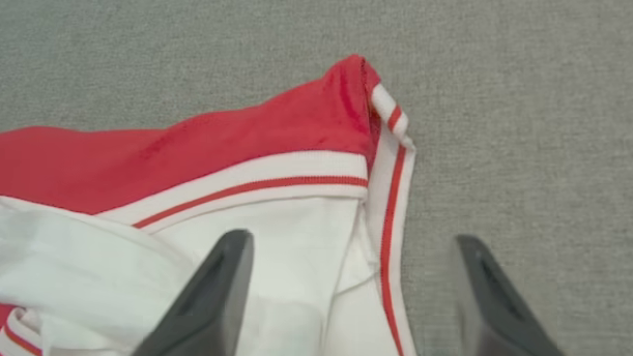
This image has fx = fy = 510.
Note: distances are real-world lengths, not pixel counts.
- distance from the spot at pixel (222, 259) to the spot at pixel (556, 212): 5.4in
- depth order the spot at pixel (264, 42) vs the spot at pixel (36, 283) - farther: The spot at pixel (264, 42)
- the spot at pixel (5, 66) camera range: 12.2in
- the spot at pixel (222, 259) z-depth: 3.8in
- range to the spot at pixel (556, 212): 7.2in
